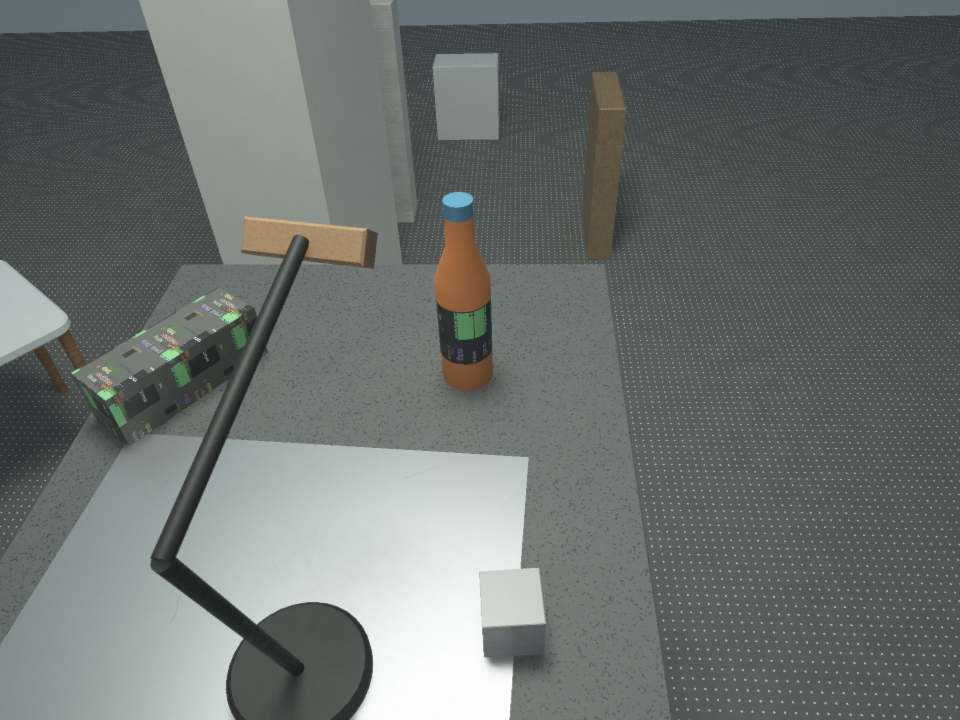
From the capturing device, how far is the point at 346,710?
0.56 m

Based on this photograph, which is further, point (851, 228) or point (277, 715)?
point (851, 228)

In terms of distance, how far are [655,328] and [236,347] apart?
5.460 feet

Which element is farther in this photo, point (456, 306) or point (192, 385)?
point (192, 385)

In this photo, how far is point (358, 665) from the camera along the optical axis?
0.58 metres

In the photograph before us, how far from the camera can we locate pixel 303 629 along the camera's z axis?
1.992 ft

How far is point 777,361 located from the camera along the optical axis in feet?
7.08

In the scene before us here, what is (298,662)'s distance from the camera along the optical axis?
0.57 metres

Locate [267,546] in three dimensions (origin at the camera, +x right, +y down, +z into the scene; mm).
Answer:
(-202, 177, 691)

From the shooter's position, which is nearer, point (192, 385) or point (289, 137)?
point (192, 385)

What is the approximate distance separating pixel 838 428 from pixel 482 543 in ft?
5.22

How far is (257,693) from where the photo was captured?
569mm

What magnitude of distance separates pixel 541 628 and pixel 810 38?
4.56 m

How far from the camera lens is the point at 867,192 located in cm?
287.5

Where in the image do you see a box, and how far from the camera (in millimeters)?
(167,365), 789 millimeters

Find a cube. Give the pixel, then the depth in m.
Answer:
(512, 612), 0.578 m

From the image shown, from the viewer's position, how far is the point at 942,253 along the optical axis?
2547mm

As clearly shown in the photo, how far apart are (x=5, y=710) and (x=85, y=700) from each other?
0.06m

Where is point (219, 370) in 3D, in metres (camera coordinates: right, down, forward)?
(-0.305, 0.012, 0.850)
